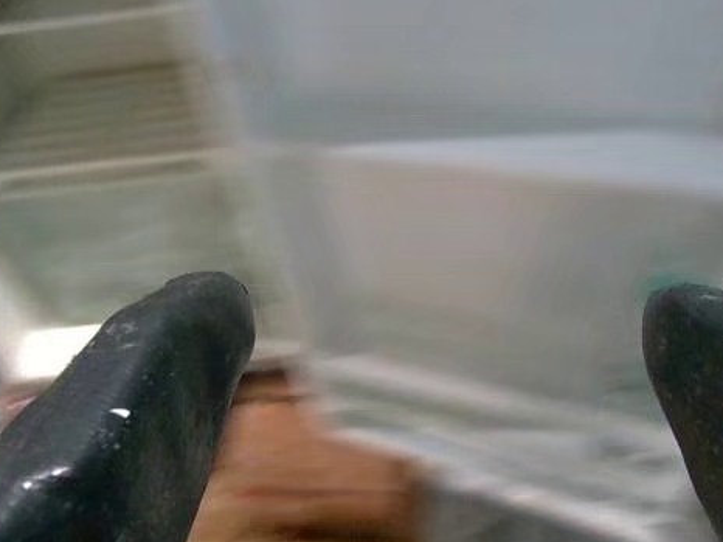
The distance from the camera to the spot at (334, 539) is 83.1 centimeters.
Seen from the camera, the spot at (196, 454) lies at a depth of 8.1 centimeters.
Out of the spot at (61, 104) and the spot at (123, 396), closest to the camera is the spot at (123, 396).
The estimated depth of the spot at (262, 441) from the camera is 80.2 centimeters.
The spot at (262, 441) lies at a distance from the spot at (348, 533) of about 16.9 centimeters.
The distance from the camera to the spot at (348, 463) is 76.9 centimeters.
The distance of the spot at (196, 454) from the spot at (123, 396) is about 2.0 centimeters.
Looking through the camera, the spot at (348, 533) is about 82.2 centimeters away.
